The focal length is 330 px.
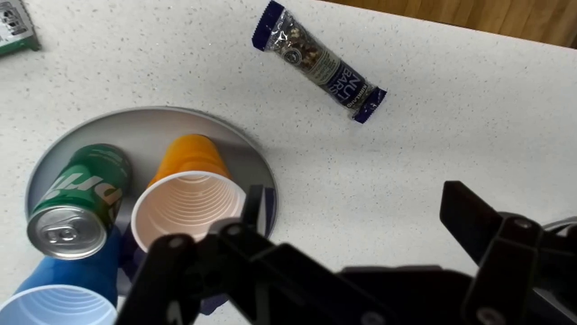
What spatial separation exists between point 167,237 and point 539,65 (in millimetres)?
499

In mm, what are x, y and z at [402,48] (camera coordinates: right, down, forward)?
(124, -127, 370)

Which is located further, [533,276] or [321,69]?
[321,69]

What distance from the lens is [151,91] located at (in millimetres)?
327

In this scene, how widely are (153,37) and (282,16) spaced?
0.121 m

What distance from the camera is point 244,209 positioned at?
0.436ft

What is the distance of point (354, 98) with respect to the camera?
0.363 metres

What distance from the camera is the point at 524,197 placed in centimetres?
54.2

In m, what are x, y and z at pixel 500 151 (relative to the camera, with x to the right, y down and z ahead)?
(0.303, -0.016, 0.479)

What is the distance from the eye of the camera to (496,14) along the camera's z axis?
3.945 ft

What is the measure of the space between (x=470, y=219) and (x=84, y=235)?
0.910ft

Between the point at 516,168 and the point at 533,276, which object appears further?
the point at 516,168

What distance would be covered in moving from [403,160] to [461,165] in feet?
0.322

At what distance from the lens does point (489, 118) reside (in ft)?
1.459

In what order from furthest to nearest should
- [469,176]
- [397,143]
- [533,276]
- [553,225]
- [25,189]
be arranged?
[553,225]
[469,176]
[397,143]
[25,189]
[533,276]

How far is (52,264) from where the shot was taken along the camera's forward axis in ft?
0.916

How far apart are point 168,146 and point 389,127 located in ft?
0.864

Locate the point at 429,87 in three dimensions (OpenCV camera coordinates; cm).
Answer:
(16.7, -9.1, 40.0)

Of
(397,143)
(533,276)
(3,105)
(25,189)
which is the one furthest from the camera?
(397,143)

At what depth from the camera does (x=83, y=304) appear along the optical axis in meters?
0.314

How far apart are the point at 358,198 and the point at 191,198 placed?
23.2 centimetres

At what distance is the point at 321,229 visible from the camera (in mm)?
472

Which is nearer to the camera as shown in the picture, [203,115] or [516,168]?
[203,115]
